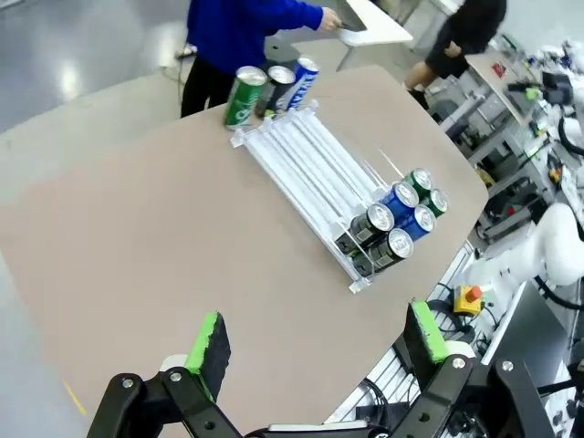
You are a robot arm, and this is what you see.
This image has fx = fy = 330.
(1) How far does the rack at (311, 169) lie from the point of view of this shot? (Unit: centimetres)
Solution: 67.8
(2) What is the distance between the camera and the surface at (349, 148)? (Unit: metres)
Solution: 0.764
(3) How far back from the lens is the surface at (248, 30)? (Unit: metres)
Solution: 0.882
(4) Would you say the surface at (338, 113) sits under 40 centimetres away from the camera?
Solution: nope
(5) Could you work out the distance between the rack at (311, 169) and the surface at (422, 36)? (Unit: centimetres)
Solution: 371.0
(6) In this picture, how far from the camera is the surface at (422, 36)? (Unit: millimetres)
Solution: 3299
